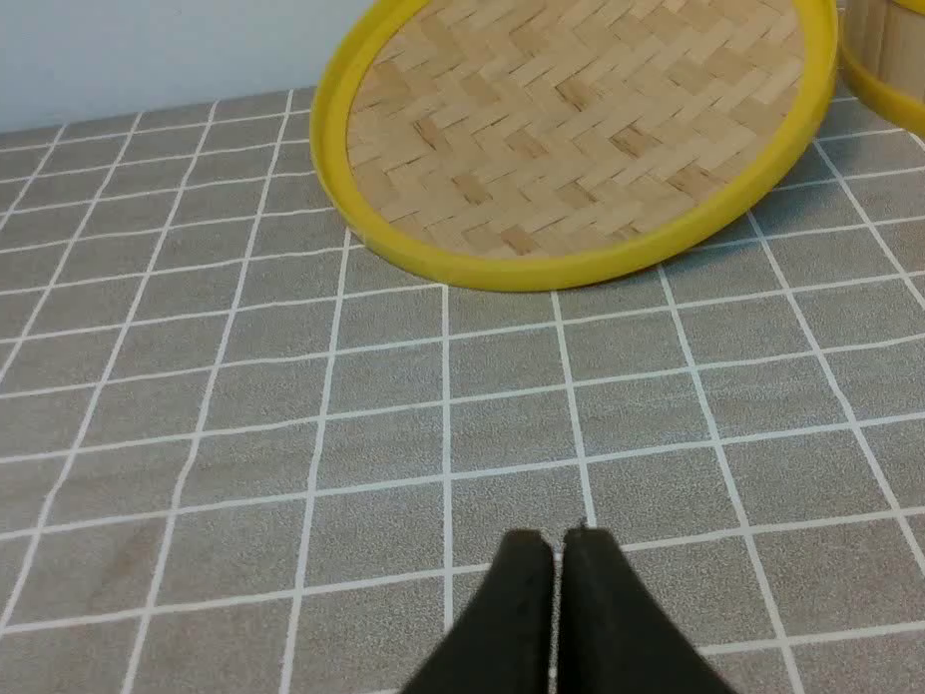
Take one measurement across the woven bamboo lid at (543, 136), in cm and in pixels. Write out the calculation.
Real size ≈ 21.8 cm
Edges: (344, 136), (774, 136)
Apparent size = 774 − 344 = 430 px
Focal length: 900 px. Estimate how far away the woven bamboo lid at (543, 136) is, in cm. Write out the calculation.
Distance from the camera = focal length × real size / apparent size = 900 × 21.8 / 430 = 45.6 cm
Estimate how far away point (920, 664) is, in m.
0.25
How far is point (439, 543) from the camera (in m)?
0.29
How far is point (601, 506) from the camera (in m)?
0.30
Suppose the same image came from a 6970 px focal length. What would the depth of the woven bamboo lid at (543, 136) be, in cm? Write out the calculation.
Distance from the camera = focal length × real size / apparent size = 6970 × 21.8 / 430 = 353.4 cm
